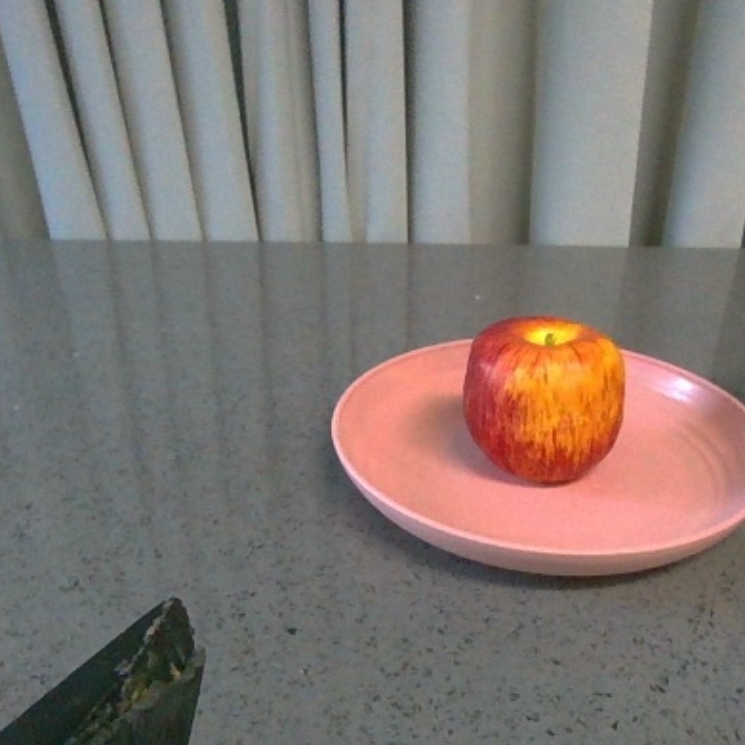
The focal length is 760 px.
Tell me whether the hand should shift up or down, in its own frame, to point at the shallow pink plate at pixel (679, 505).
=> down
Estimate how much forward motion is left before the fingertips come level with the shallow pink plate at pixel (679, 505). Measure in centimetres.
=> ~19 centimetres
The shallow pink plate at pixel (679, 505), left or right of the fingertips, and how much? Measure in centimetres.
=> right by 10 centimetres
